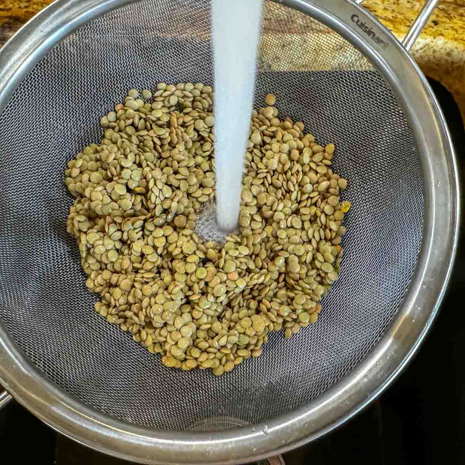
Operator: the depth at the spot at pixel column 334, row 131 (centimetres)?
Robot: Maybe 36.4 cm.
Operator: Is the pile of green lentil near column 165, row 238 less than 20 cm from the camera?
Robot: nope
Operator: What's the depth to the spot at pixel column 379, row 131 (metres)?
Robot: Approximately 0.346 m.
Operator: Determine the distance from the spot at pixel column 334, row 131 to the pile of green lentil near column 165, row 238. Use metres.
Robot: It comes to 0.096 m.
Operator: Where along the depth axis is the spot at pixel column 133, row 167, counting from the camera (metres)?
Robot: Roughly 0.352 m from the viewpoint.
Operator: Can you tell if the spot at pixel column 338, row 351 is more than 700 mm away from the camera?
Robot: nope
